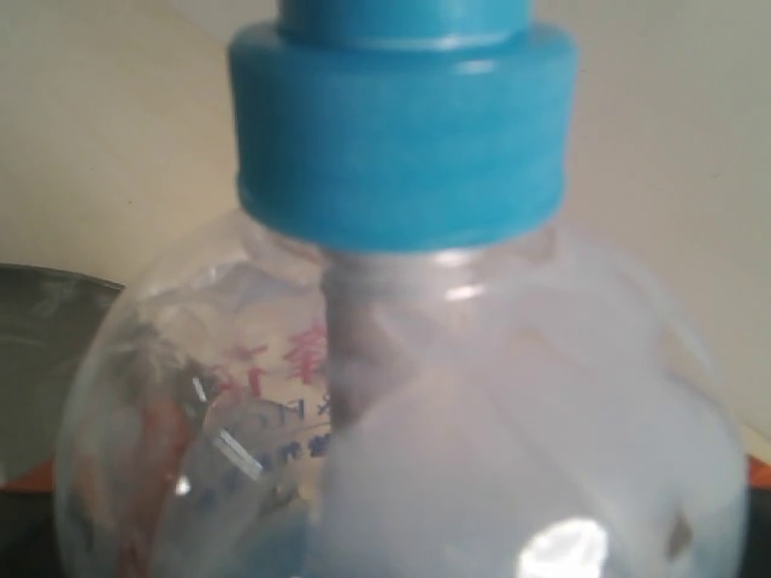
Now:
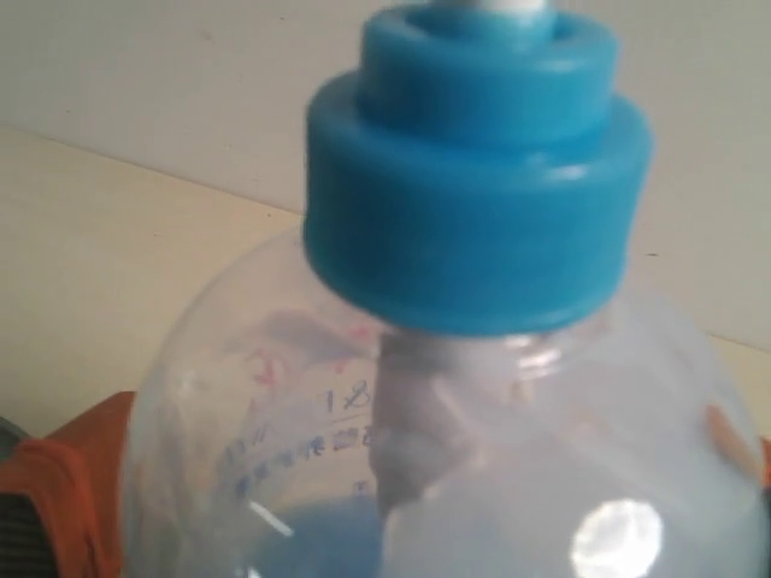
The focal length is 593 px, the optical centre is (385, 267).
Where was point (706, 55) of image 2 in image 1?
out of view
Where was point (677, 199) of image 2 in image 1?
out of view
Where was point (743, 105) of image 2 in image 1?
out of view
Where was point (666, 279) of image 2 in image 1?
out of view
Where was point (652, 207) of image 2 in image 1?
out of view
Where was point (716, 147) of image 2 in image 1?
out of view
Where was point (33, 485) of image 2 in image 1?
on the gripper
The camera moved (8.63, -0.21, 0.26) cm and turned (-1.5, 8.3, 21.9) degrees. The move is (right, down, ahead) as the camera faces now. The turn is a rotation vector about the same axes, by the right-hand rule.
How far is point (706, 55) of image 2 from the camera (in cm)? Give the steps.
Match in image 1: out of view, so can't triangulate
Estimated depth ~ 28.5 cm
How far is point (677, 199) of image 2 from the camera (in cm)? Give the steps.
Match in image 1: out of view, so can't triangulate
Estimated depth ~ 32.7 cm
